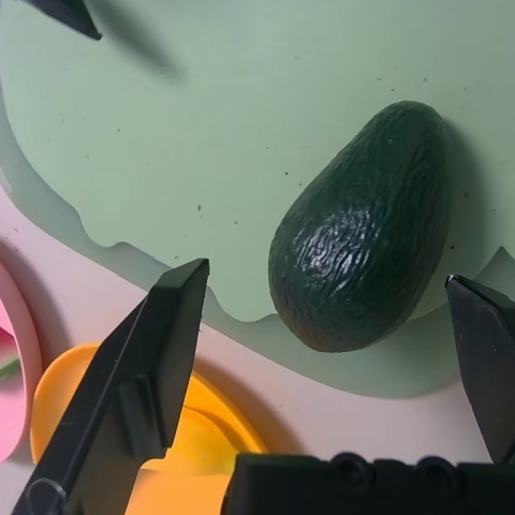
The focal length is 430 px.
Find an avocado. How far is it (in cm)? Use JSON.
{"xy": [366, 227], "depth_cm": 12.4}
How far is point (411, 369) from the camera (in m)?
0.184
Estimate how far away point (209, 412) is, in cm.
22.5
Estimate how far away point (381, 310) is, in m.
0.130
